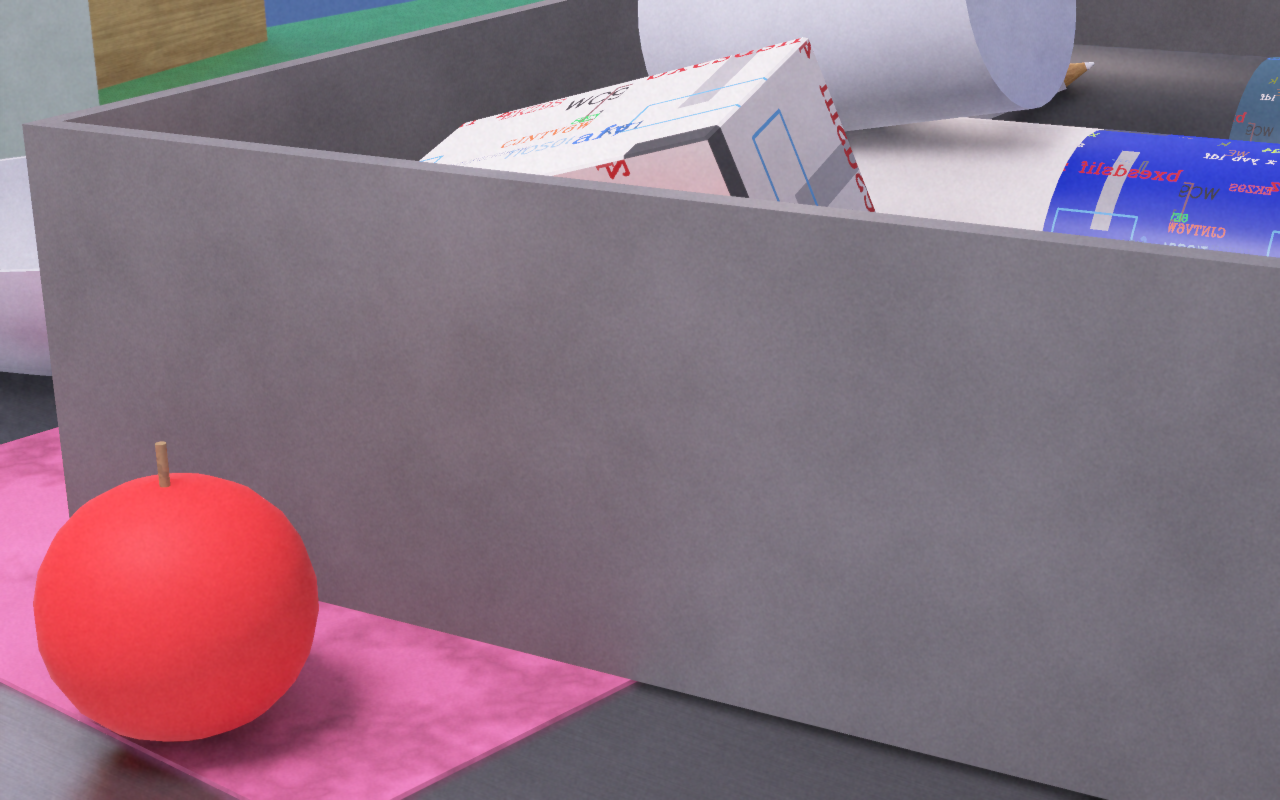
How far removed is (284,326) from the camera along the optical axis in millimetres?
568

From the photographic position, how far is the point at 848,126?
27.38 inches

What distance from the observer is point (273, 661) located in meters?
0.497

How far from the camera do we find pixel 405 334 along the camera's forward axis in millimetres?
546

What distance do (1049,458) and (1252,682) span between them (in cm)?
6.0

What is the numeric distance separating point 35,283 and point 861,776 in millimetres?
360

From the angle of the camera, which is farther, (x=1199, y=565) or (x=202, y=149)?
(x=202, y=149)

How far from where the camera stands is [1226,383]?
433mm

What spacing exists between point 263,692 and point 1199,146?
13.02 inches

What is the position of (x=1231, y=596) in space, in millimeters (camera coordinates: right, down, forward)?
(118, 39, 445)

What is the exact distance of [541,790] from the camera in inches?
19.23

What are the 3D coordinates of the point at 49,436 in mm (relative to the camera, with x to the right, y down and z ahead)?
(-192, 12, 726)

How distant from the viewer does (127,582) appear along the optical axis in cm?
48.3

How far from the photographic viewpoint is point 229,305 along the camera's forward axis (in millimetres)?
577

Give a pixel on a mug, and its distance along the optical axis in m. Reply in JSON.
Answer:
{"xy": [884, 50], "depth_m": 0.656}

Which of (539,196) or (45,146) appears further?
(45,146)

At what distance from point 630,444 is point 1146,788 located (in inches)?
5.46

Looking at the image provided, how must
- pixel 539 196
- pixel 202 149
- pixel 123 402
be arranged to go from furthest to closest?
1. pixel 123 402
2. pixel 202 149
3. pixel 539 196
